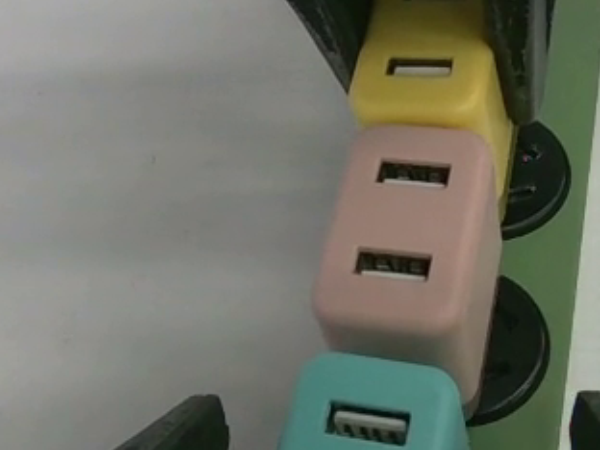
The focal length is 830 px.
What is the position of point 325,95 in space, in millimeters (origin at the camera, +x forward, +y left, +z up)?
(256, -9, 38)

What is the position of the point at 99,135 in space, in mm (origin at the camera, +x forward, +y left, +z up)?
(262, 59, 26)

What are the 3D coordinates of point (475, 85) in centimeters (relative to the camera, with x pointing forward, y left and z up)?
(14.7, -3.1, 2.4)

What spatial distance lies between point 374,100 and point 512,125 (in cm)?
3.5

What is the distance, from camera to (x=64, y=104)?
271mm

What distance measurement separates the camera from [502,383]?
16.1 cm

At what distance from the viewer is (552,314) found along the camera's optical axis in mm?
172

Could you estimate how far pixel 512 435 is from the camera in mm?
159

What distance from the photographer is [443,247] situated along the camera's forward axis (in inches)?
5.17

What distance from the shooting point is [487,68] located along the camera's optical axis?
0.149 metres

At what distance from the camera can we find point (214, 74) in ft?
0.879

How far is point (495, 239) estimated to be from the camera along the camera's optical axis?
0.485 feet

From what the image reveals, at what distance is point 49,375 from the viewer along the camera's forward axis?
0.724 ft

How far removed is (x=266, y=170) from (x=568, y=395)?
0.106 m

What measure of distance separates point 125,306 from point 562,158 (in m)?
0.120

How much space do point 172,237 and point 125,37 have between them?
0.080 m
